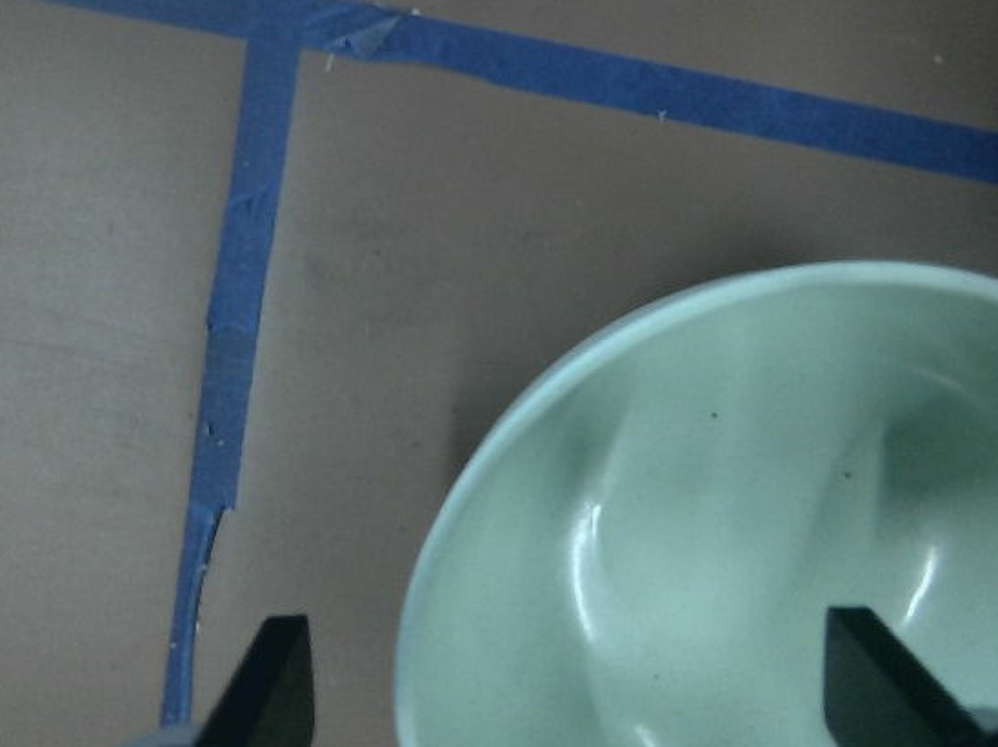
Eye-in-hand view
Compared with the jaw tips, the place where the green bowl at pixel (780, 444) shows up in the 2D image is higher.
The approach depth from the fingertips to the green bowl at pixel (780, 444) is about 2.3 centimetres.
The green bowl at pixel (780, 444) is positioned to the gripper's right.
